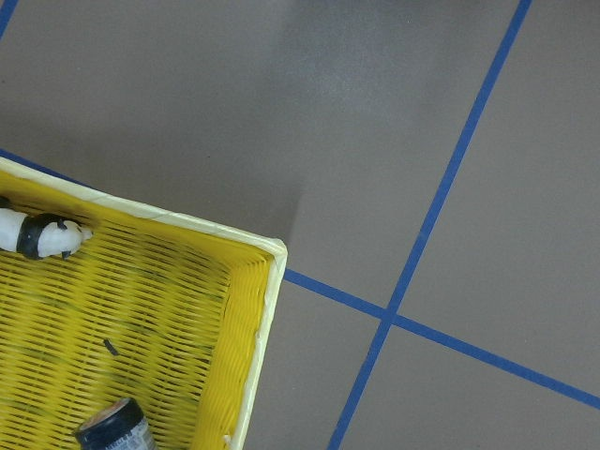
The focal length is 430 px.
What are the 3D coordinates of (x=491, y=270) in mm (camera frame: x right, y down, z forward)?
(177, 43, 400)

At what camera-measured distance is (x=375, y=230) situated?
0.389 meters

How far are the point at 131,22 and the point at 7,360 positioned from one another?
298 millimetres

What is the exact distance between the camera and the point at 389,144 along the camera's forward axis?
389mm

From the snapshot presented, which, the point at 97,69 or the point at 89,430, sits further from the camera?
the point at 97,69

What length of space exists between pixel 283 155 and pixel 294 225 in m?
0.063

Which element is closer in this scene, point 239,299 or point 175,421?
point 239,299

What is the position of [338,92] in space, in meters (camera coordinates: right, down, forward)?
(0.034, -0.117, 0.384)

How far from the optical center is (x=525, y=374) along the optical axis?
1.330 feet

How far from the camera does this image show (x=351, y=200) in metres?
0.387

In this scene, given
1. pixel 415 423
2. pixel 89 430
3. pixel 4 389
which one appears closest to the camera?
pixel 89 430

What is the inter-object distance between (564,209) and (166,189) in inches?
14.38

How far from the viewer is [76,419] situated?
35.6cm

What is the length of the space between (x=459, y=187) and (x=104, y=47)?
1.097 feet

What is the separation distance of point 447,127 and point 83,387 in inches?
15.19

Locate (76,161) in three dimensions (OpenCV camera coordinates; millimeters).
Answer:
(-189, -52, 365)

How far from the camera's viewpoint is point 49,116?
0.363 m

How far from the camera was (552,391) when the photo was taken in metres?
0.408

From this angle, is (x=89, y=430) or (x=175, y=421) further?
(x=175, y=421)

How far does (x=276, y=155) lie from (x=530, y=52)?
0.254m

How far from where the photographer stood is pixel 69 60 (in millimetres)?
364

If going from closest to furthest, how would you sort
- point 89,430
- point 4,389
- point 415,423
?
1. point 89,430
2. point 4,389
3. point 415,423

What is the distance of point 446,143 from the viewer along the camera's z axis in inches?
15.50
